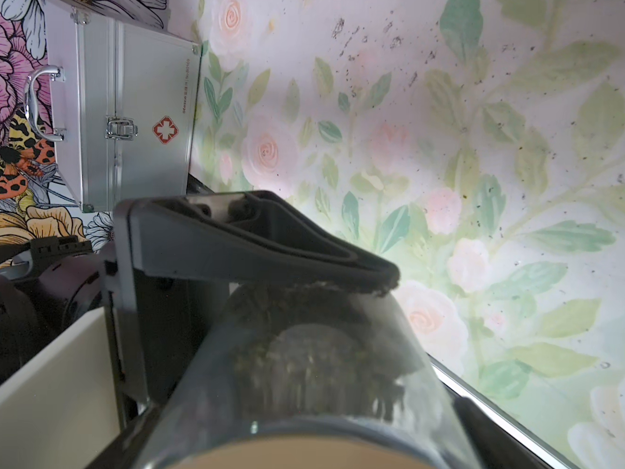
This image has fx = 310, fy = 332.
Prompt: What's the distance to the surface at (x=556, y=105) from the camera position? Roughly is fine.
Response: About 22 cm.

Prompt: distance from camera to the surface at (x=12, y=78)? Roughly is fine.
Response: About 47 cm.

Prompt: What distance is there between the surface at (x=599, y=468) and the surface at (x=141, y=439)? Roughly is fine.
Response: About 33 cm.

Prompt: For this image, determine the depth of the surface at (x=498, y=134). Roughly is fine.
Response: About 24 cm.

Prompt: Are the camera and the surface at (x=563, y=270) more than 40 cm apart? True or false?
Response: False.

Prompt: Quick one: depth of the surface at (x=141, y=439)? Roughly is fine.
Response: About 7 cm.

